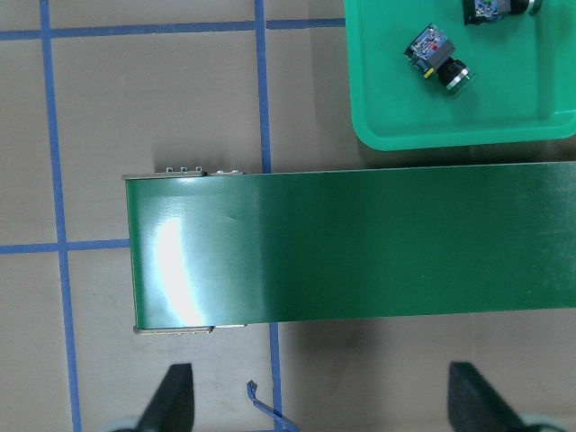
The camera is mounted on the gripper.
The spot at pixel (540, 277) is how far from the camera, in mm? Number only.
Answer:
423
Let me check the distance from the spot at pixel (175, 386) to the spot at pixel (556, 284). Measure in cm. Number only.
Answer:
42.7
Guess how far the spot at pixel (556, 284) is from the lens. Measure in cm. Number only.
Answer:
42.3
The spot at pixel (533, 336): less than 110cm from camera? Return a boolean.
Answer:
true
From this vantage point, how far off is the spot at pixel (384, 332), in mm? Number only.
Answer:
497
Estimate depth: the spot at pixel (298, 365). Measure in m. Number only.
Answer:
0.498
